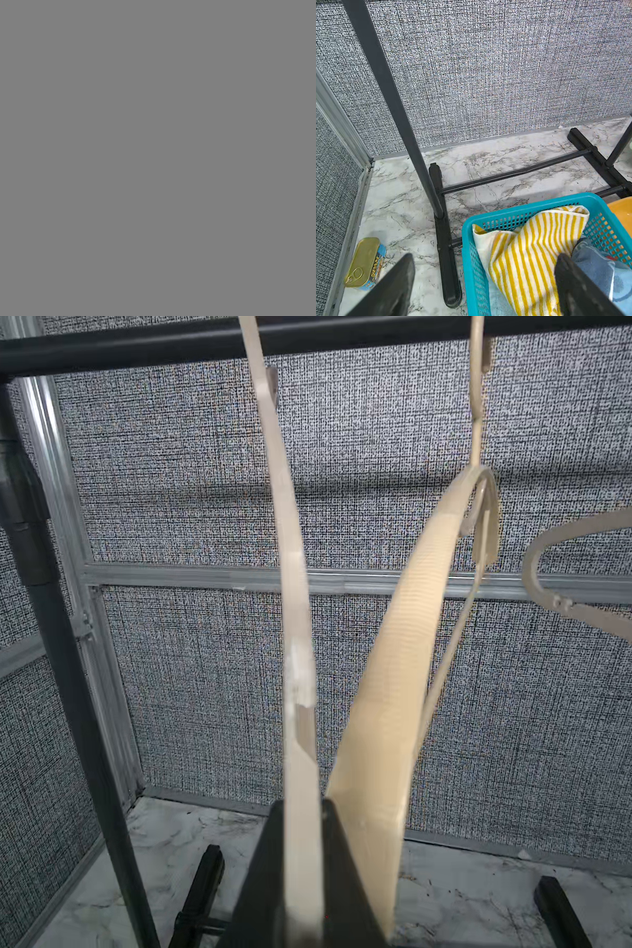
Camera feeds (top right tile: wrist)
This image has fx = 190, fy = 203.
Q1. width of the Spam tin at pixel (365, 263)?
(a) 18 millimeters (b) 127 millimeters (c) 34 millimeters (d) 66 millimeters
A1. d

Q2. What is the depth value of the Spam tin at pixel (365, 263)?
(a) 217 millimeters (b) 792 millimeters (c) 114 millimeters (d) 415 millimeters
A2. d

